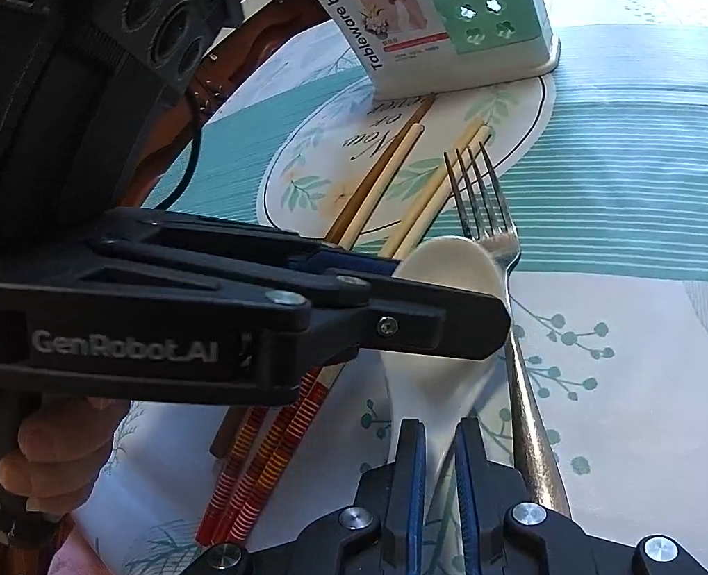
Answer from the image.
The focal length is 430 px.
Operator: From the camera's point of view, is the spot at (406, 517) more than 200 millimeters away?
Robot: nope
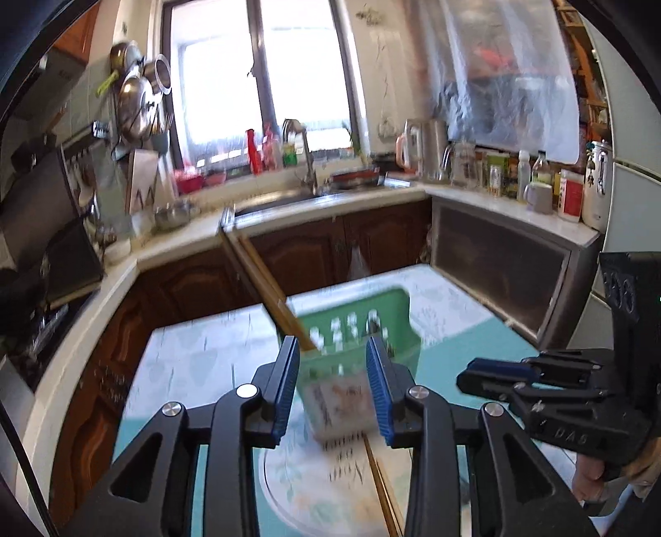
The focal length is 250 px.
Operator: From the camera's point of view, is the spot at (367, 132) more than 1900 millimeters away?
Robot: nope
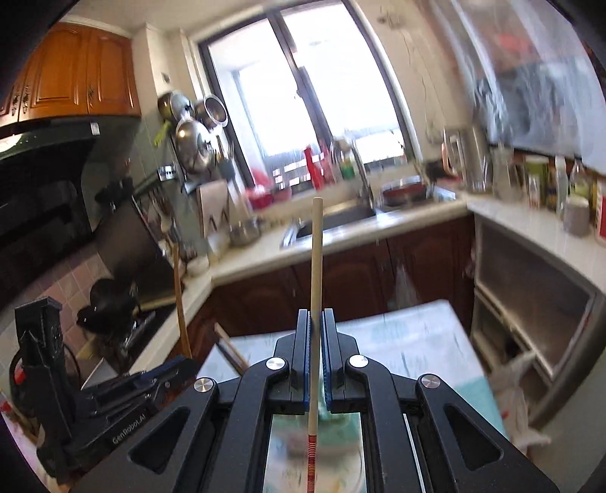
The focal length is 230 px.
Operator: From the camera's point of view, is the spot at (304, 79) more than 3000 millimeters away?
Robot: nope
